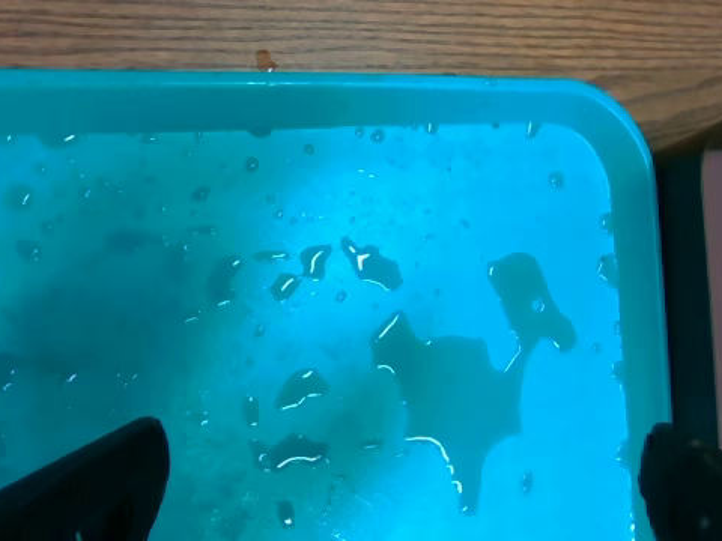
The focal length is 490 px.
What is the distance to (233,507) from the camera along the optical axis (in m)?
0.184

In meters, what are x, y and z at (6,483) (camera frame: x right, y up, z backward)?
(-0.115, -0.069, -0.168)

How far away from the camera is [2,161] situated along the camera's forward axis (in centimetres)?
16.8

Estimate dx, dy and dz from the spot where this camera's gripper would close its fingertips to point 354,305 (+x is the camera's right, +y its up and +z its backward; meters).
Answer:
(-0.010, 0.020, -0.099)

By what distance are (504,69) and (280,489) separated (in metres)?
0.198

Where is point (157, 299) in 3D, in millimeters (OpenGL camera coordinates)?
(-71, -10, -178)

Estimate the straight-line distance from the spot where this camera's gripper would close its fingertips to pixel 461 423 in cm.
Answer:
11.9

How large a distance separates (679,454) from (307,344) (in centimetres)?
13.4

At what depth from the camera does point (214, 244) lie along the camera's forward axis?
18.3 cm

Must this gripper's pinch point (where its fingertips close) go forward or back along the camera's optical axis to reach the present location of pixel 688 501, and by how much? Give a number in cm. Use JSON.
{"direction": "back", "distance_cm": 1.9}

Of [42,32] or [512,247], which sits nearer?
[42,32]

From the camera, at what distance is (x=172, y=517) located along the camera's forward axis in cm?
18.0

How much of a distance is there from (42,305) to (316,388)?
0.097 meters

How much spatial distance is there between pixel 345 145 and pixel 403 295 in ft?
0.210

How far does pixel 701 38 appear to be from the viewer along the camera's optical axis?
0.237m

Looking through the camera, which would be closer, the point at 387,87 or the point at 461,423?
the point at 387,87

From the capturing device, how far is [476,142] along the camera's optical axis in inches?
8.11

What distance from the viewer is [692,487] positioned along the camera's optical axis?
0.074 m

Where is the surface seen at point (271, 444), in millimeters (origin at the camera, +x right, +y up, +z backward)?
(-33, -66, -187)

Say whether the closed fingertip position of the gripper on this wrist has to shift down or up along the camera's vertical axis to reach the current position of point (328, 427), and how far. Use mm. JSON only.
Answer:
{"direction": "down", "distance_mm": 27}

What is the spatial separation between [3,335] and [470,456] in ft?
0.579

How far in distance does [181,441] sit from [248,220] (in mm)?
83

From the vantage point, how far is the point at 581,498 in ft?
0.716

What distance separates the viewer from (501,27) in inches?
8.30
